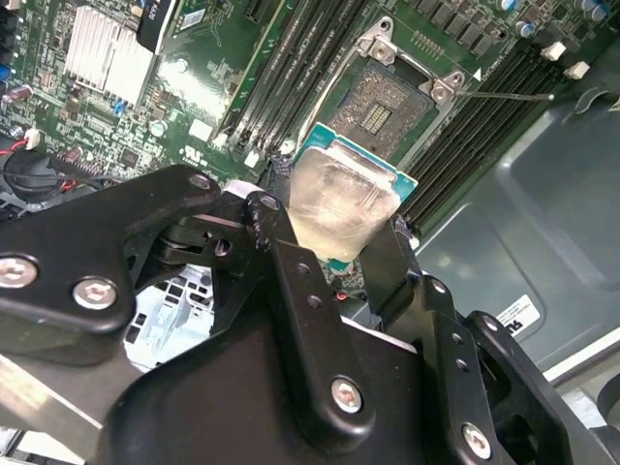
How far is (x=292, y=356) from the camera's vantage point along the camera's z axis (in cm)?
6.8

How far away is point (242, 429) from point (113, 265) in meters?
0.035

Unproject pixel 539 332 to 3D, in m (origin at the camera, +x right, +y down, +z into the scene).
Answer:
(0.113, 0.050, 0.186)

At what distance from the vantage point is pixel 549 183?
22.6 centimetres

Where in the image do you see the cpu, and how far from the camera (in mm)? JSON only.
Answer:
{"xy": [344, 194], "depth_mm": 142}

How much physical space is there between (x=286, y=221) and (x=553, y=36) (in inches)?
7.94

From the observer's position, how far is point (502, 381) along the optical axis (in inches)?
3.93

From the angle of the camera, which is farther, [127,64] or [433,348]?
[127,64]

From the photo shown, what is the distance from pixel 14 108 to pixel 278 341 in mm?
279

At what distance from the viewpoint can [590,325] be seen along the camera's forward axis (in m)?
0.164

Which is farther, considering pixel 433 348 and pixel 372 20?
pixel 372 20

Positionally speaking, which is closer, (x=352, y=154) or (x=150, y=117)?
(x=352, y=154)

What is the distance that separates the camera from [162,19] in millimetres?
159

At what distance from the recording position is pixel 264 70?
0.232m

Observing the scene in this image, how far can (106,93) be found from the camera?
0.794 feet

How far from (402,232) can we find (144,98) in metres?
0.194

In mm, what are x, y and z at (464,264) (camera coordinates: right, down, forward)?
(104, 23, 255)

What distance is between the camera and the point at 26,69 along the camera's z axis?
9.33 inches
